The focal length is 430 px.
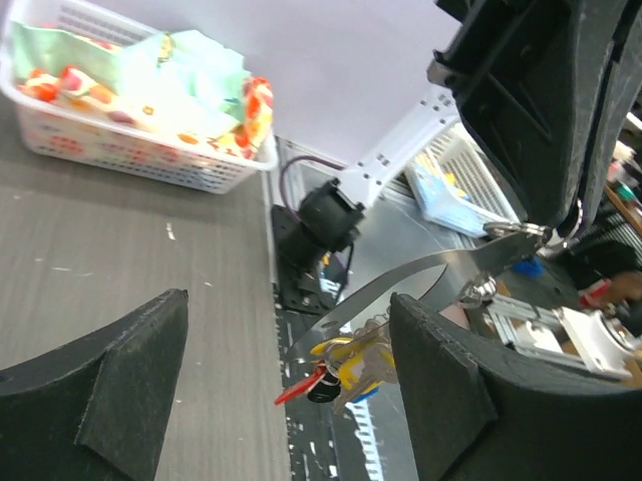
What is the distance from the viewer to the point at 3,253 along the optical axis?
0.42 metres

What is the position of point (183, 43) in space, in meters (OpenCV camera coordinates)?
(-0.217, -0.309, 0.666)

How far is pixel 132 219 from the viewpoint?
548 millimetres

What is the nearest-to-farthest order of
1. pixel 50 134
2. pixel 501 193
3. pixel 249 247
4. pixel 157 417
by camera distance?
pixel 157 417 < pixel 50 134 < pixel 249 247 < pixel 501 193

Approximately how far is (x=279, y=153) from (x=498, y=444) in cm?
80.7

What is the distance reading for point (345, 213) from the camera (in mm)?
576

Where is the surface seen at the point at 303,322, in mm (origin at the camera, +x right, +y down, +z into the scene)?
(-26, 115, 609)

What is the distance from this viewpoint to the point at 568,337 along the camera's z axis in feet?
3.35

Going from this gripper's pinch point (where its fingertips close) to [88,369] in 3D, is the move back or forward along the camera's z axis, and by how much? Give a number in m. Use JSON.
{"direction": "back", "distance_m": 0.074}

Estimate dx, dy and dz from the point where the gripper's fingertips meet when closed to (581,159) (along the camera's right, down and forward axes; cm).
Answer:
(11.1, -4.9, 2.1)

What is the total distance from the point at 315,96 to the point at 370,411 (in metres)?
0.57

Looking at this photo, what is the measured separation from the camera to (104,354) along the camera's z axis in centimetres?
8.2

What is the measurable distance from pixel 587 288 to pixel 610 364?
3270 millimetres

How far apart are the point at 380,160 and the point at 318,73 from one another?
30.8 centimetres

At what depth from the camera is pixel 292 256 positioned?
647 millimetres

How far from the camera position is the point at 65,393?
6.7 cm

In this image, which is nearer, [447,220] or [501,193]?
[447,220]

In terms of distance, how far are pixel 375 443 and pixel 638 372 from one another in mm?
803

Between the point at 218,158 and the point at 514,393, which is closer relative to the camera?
the point at 514,393

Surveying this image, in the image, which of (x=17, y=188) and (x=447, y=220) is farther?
(x=447, y=220)

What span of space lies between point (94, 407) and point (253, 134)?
1.979 feet

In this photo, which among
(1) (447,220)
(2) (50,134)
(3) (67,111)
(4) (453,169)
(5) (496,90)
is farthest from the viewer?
(4) (453,169)

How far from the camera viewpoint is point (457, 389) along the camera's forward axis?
3.43 inches

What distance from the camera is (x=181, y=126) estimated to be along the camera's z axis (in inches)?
23.51

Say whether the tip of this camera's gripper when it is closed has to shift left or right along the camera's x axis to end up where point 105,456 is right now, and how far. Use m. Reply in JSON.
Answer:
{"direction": "left", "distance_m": 0.030}

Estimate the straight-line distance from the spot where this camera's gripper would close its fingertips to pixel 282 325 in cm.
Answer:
44.8

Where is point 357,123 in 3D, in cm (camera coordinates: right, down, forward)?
(7.4, -23.9, 89.5)
